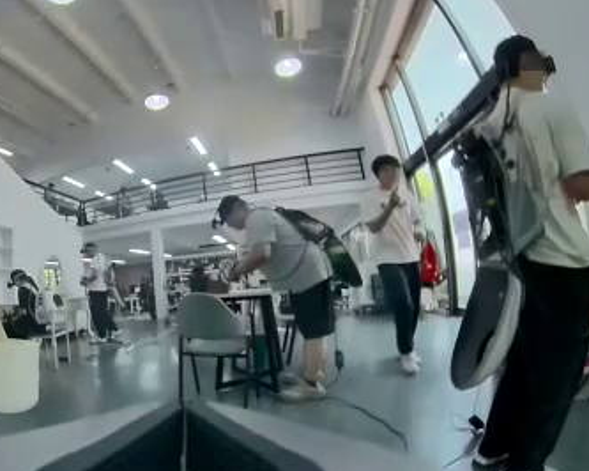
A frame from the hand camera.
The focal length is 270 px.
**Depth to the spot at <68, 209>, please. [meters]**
About 5.077 meters.

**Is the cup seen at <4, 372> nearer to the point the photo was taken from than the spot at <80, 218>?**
Yes.

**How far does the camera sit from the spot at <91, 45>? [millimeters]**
About 4062 millimeters.

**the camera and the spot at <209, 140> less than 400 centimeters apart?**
No.

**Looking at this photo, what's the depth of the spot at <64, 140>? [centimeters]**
About 578.6 centimeters.

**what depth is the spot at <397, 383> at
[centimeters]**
About 197.5 centimeters.

